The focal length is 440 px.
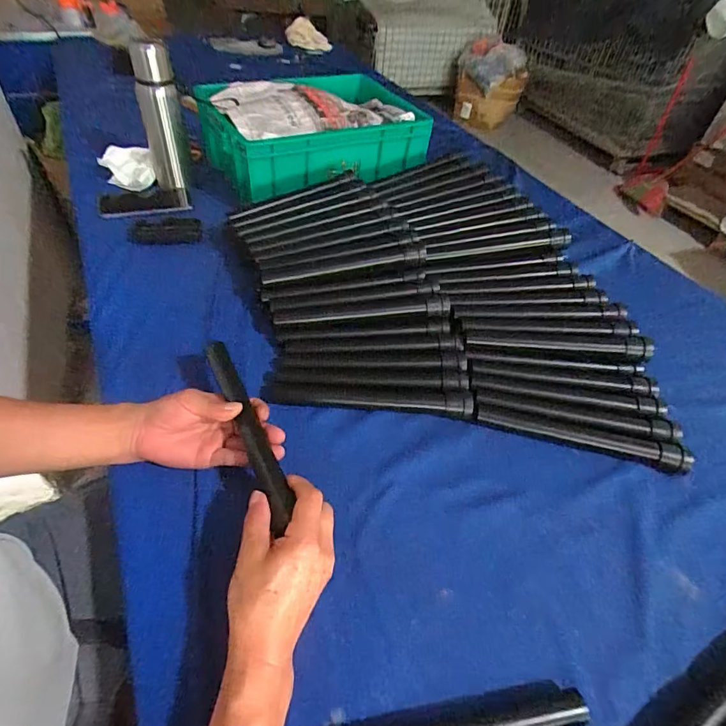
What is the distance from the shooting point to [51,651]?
1.293ft

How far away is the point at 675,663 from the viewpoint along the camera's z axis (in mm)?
384

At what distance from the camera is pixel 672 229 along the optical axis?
2.19m

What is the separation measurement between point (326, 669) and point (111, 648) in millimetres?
231

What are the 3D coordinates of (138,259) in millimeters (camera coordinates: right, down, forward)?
(-377, -173, 744)

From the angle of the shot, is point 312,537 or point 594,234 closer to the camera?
point 312,537

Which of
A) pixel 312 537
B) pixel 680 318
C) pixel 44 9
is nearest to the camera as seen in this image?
pixel 312 537

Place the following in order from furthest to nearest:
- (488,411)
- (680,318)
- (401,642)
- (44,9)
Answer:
1. (44,9)
2. (680,318)
3. (488,411)
4. (401,642)

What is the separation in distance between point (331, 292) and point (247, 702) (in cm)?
46.7

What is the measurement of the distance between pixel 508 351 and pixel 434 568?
30.6 centimetres

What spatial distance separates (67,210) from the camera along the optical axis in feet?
4.41

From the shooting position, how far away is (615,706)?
1.182ft

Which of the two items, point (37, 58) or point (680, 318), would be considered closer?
point (680, 318)

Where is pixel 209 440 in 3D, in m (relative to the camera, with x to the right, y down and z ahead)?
(-0.163, 0.083, 0.471)

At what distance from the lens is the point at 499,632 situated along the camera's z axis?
401mm

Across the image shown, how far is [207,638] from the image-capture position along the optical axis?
0.41 m

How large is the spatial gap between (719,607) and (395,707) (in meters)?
0.32

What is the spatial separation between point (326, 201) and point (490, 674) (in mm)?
658

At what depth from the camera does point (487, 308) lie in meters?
0.64

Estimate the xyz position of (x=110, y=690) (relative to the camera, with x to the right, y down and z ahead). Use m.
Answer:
(-0.241, 0.312, 0.422)

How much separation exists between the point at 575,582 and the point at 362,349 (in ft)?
1.15

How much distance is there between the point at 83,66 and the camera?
3.788 ft

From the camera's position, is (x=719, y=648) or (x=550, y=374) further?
(x=550, y=374)
